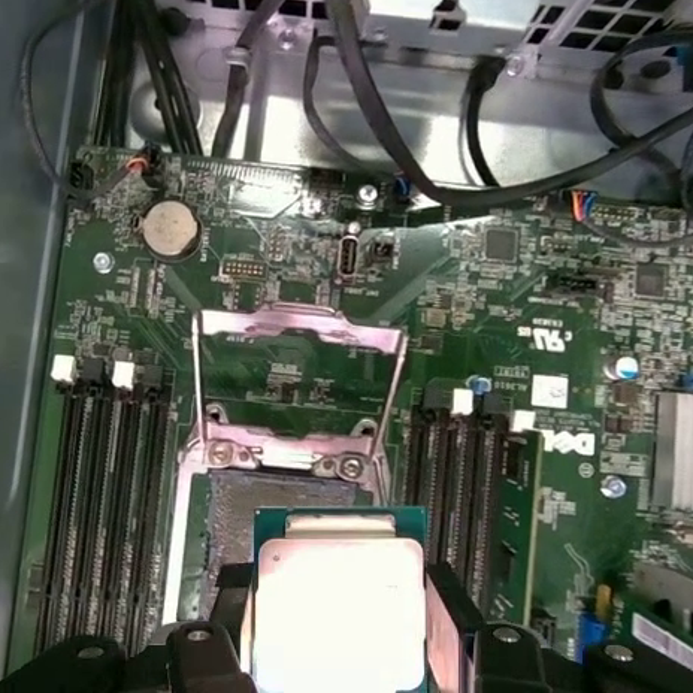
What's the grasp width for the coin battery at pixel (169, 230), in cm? roughly 2.1 cm
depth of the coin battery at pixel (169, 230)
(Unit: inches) roughly 8.4 in
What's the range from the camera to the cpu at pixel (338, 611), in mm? roughly 144 mm
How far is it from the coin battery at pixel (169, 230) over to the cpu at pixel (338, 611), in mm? roughly 139 mm
